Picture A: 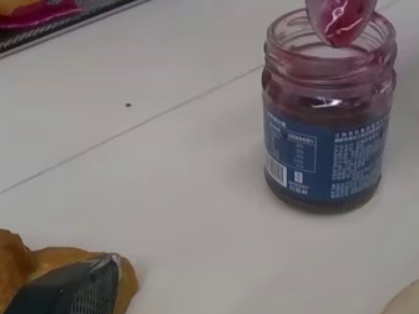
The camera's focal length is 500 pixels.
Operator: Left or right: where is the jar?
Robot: Right.
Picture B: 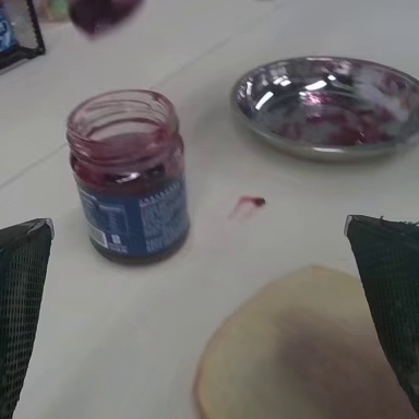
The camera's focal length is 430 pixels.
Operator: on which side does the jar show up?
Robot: Left.
